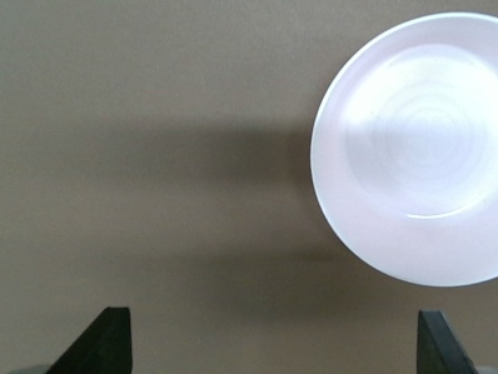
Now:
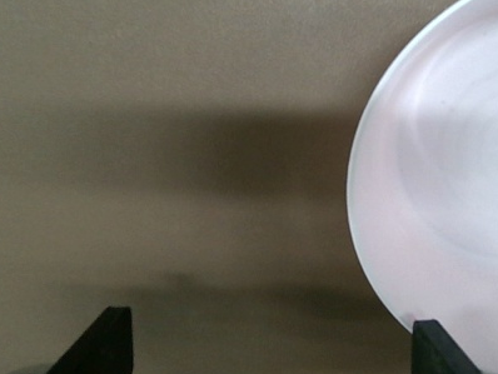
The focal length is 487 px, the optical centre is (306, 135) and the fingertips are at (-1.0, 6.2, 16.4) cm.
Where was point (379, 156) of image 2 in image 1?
[331, 149]
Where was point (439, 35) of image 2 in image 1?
[365, 66]
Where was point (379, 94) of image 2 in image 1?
[325, 106]
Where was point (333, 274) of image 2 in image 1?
[294, 238]
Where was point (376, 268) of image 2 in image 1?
[345, 230]
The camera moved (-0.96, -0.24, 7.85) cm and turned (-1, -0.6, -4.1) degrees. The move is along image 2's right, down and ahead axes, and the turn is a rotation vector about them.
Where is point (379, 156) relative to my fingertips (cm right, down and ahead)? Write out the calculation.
Match in image 1: (331, 149)
Lens distortion: small
With the camera's turn undone = (331, 149) rotated by (1, 0.6, 4.1) degrees = (335, 142)
Disparity in x = 335 − 379 = -44 px
Pixels from centre = 335 − 306 = 29 px
Depth = (focal length × move right − pixels from centre × move ahead) / disparity = (487 × (-0.96) − 29 × 7.85) / (-44) = (-467.52 − 227.65) / (-44) = -695.17 / (-44) = 15.8 cm
Right of the camera = (x − centre x) × depth / focal length = (379 − 306) × 15.8 / 487 = 2.4 cm
Down from the camera = (y − centre y) × depth / focal length = (156 − 135) × 15.8 / 487 = 0.7 cm
Offset = (right, down, depth) − fingertips = (2.4, 0.7, 15.8) − (-1.0, 6.2, 16.4) = (3.4, -5.5, -0.6) cm
Would closing now pinch that exact spot? no
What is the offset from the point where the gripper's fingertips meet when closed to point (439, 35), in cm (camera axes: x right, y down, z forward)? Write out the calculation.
Match in image 1: (365, 66)
Lens distortion: small
With the camera's turn undone = (365, 66) rotated by (1, 0.6, 4.1) degrees = (375, 62)
Disparity in x = 375 − 439 = -64 px
Pixels from centre = 375 − 306 = 69 px
Depth = (focal length × move right − pixels from centre × move ahead) / disparity = (487 × (-0.96) − 69 × 7.85) / (-64) = (-467.52 − 541.65) / (-64) = -1009.17 / (-64) = 15.8 cm
Right of the camera = (x − centre x) × depth / focal length = (439 − 306) × 15.8 / 487 = 4.3 cm
Down from the camera = (y − centre y) × depth / focal length = (35 − 135) × 15.8 / 487 = -3.2 cm
Offset = (right, down, depth) − fingertips = (4.3, -3.2, 15.8) − (-1.0, 6.2, 16.4) = (5.3, -9.4, -0.6) cm
Would closing now pinch that exact spot? no
